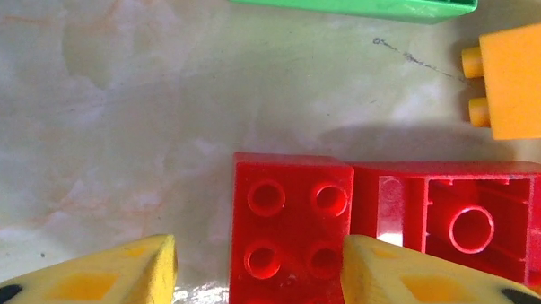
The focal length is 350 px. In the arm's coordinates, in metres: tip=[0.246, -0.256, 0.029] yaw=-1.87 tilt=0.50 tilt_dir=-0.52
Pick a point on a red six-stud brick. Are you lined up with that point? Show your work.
Red six-stud brick: at (289, 246)
Spot straight below the gripper: (257, 230)
Error right in the picture ~ 0.008 m
Error up in the picture ~ -0.003 m
Picture right, in the arm's axes = (cos(yaw), sin(yaw)) = (cos(-1.87), sin(-1.87)) = (-0.295, -0.956)
Picture up, in the arm's axes = (-sin(yaw), cos(yaw)) = (0.956, -0.295)
Move = error right * picture right + error up * picture up = 0.008 * (-0.295, -0.956) + (-0.003) * (0.956, -0.295) = (-0.005, -0.007) m
Target = tip + move = (0.246, -0.256) + (-0.005, -0.007) = (0.241, -0.263) m
Length of the move = sqrt((-0.005)**2 + (-0.007)**2) = 0.009 m
Lined up (within 0.02 m)? 0.009 < 0.02, so yes
